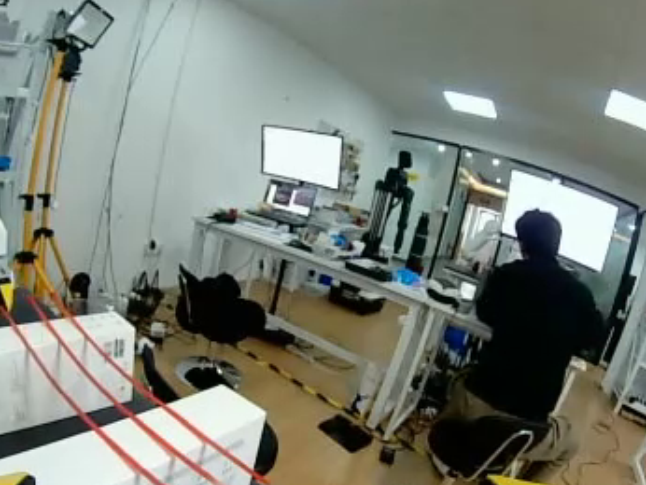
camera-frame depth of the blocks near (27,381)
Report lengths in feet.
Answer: 1.0 ft
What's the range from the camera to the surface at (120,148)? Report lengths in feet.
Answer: 8.0 ft
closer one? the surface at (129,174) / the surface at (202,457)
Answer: The surface at (202,457)
